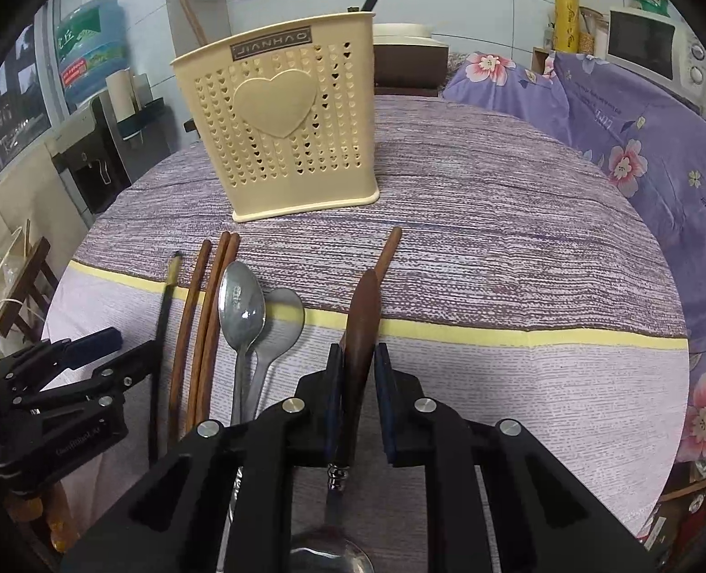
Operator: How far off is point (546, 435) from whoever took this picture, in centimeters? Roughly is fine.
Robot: Somewhere near 10 cm.
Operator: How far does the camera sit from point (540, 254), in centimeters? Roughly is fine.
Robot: I'd say 17 cm.
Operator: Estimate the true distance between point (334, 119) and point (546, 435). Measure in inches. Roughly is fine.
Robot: Close to 9 in.
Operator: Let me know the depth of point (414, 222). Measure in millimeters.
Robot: Somewhere near 209 mm.
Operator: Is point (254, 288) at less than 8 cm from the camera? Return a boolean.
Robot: false
